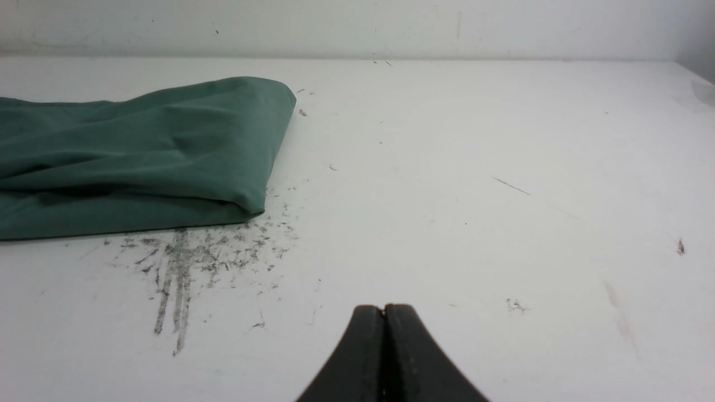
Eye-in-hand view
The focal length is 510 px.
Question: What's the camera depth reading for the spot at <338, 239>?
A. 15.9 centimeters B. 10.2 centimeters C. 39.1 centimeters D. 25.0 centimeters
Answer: C

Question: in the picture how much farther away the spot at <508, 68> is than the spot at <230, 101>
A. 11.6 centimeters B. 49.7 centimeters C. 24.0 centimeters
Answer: C

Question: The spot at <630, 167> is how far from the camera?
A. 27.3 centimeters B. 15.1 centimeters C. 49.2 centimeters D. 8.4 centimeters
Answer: C

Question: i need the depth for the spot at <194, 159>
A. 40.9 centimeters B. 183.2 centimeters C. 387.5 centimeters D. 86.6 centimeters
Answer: A

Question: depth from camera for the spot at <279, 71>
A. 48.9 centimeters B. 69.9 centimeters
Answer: B

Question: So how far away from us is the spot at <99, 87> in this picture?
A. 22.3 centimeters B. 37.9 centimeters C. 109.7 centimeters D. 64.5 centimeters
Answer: D

